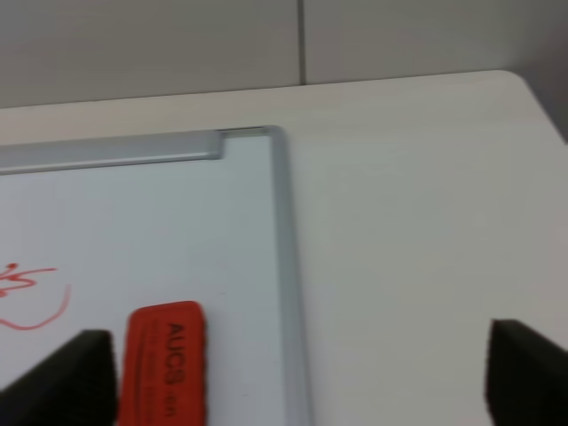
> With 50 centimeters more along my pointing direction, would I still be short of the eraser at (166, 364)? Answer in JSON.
{"answer": false}
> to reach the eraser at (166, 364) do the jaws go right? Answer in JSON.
{"answer": false}
